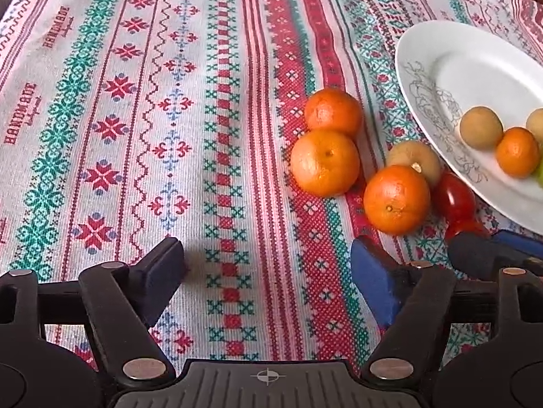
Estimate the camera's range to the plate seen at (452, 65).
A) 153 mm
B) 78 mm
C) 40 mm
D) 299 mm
D
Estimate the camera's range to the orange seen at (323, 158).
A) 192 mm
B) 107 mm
A
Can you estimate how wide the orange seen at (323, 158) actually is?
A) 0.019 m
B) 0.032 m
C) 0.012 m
B
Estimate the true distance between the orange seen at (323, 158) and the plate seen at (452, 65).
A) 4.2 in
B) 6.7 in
B
